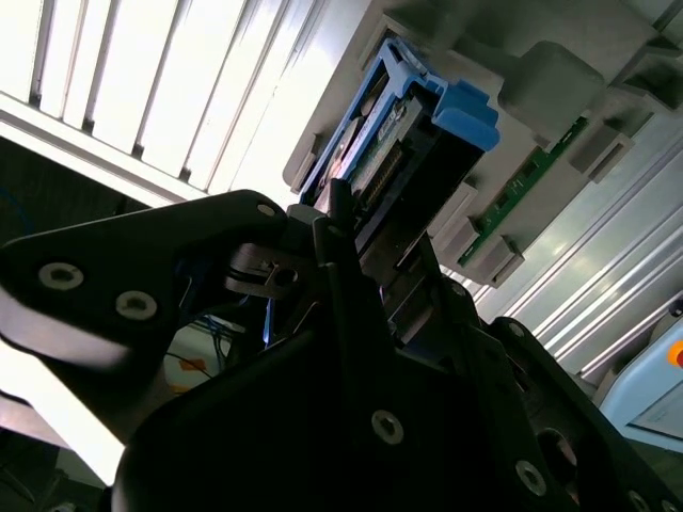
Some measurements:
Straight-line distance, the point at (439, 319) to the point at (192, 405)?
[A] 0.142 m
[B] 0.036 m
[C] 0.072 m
[C] 0.072 m
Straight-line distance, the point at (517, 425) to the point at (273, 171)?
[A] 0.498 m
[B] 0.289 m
[B] 0.289 m
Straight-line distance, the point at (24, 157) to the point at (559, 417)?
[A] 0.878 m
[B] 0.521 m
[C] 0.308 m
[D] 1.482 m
[D] 1.482 m
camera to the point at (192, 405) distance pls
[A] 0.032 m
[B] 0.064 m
[B] 0.064 m
